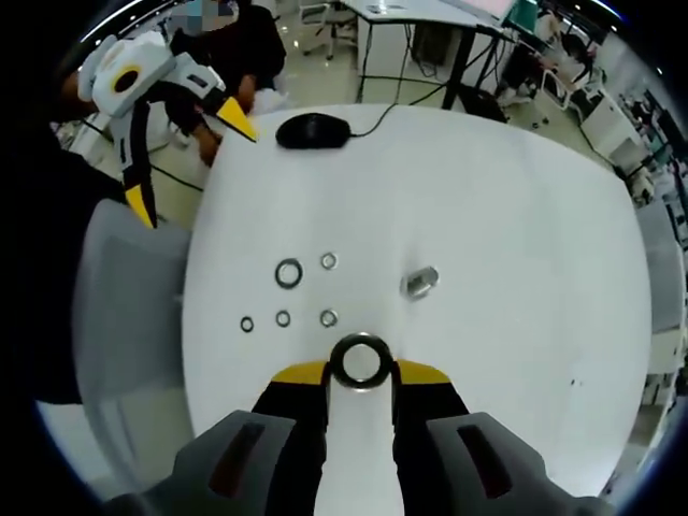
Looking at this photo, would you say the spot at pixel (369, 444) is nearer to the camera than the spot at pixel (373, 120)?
yes

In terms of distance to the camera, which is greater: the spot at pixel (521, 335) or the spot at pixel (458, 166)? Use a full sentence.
Of the spot at pixel (521, 335) and the spot at pixel (458, 166), the more distant from the viewpoint is the spot at pixel (458, 166).

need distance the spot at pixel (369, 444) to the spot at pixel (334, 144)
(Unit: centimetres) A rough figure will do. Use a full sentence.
The straight-line distance between the spot at pixel (369, 444) and the spot at pixel (334, 144) is 38 cm.

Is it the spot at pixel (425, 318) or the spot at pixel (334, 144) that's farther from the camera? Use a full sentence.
Of the spot at pixel (425, 318) and the spot at pixel (334, 144), the more remote from the camera is the spot at pixel (334, 144).

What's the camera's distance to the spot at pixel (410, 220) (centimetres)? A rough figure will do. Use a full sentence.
Seen from the camera, the spot at pixel (410, 220) lies at a depth of 26 cm.

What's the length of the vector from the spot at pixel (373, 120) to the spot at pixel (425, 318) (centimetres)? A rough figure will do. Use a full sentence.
The spot at pixel (425, 318) lies at a distance from the spot at pixel (373, 120) of about 29 cm.

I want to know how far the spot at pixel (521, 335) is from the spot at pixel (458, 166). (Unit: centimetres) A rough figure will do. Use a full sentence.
The spot at pixel (458, 166) lies at a distance from the spot at pixel (521, 335) of about 25 cm.

